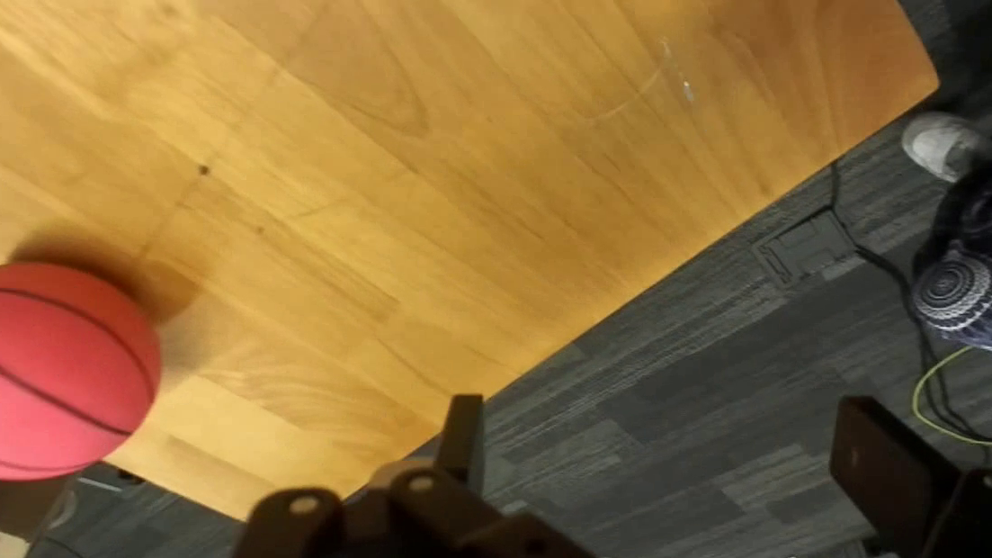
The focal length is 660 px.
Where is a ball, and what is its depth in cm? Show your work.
Pixel: (60, 363)
Opposite edges: (59, 265), (59, 474)
Apparent size = 474 − 265 = 209 px
True size ≈ 11.8 cm
Depth = focal length × true size / apparent size = 660 × 11.8 / 209 = 37.3 cm
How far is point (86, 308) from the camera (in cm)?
36.7
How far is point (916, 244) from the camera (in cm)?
135.9
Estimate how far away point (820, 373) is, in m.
1.61
